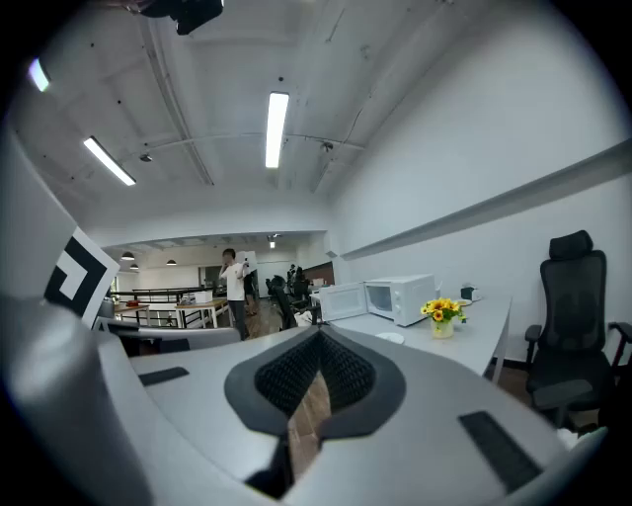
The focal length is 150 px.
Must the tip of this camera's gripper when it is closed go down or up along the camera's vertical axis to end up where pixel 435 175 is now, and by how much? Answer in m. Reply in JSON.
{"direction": "up", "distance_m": 0.848}

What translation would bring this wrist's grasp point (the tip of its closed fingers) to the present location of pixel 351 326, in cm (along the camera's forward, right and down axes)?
(80.0, 21.9, 43.1)

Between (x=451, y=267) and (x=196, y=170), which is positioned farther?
(x=196, y=170)

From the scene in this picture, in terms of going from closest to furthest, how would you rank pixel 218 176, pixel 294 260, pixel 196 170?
pixel 196 170 < pixel 218 176 < pixel 294 260

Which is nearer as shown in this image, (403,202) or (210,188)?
(403,202)

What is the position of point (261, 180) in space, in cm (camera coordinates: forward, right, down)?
(312.3, -132.4, -166.9)

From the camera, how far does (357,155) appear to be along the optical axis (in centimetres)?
236.9

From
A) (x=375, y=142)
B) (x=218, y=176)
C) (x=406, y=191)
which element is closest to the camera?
(x=406, y=191)

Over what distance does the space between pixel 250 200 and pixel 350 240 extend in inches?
92.87

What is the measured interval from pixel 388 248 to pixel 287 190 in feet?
8.609

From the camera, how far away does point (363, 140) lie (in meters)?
2.058

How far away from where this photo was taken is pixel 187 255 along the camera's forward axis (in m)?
5.130

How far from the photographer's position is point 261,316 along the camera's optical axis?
417.7 centimetres

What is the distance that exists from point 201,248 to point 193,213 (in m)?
3.561

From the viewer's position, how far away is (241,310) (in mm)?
2467

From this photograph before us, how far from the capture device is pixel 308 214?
3455mm

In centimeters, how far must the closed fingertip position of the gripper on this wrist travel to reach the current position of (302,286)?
369.7

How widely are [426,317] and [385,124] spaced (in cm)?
244.5

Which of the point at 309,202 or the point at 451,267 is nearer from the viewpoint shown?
the point at 451,267

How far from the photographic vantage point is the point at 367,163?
2165mm

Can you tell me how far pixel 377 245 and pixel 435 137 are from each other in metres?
1.704

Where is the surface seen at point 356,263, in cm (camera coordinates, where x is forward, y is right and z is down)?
(299.2, 78.4, 21.9)

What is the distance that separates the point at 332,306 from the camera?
1.097 metres

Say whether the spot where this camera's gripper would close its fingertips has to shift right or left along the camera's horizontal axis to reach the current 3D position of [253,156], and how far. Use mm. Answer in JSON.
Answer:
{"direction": "left", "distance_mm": 1205}

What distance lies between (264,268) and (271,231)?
120.26 inches

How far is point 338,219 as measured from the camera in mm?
3315

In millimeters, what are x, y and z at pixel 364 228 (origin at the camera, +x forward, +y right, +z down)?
(2450, 784, -405)
